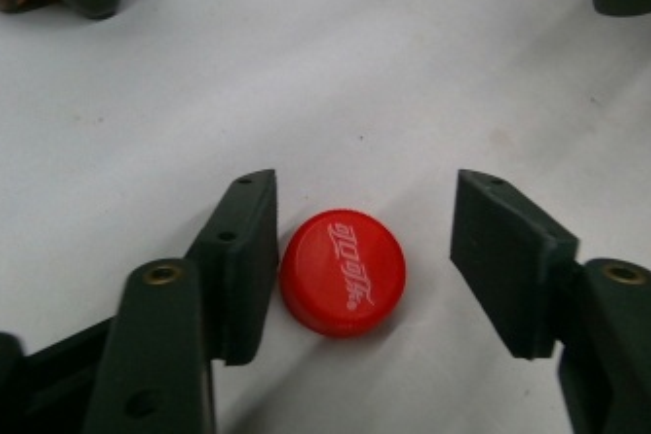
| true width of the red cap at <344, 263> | 26 millimeters. |
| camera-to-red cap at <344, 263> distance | 92 millimeters. |
